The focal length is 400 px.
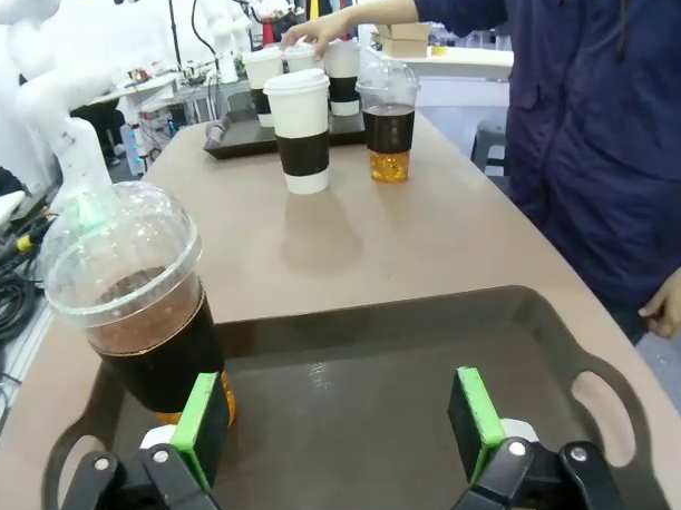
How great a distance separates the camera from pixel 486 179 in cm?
59.4

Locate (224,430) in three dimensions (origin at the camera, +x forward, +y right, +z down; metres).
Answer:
(0.122, -0.039, 0.058)

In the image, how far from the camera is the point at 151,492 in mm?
81

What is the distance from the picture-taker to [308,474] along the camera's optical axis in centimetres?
23.7

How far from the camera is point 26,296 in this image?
0.624 metres

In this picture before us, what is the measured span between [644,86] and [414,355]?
40.0cm

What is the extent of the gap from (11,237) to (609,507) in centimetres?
125.5

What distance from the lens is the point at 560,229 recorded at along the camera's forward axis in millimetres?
535

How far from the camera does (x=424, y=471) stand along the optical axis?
23.3 centimetres

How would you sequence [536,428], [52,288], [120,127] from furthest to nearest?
[120,127] → [536,428] → [52,288]

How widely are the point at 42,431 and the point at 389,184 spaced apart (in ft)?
1.756

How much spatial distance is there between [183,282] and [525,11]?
562 millimetres

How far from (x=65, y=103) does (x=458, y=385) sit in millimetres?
941

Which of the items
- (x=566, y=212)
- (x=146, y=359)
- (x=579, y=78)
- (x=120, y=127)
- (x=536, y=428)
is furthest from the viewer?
(x=120, y=127)

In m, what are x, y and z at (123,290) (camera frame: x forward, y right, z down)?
(0.164, -0.098, 0.015)

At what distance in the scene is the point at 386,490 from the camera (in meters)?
0.224

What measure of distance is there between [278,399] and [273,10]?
2572mm

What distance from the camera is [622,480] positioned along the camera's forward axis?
0.194m

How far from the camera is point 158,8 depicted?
2139 millimetres

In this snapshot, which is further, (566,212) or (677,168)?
(566,212)

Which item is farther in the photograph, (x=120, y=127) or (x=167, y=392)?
(x=120, y=127)

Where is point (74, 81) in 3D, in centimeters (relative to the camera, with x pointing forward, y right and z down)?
(69.4, -58.6, -38.6)

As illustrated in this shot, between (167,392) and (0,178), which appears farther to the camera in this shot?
(0,178)
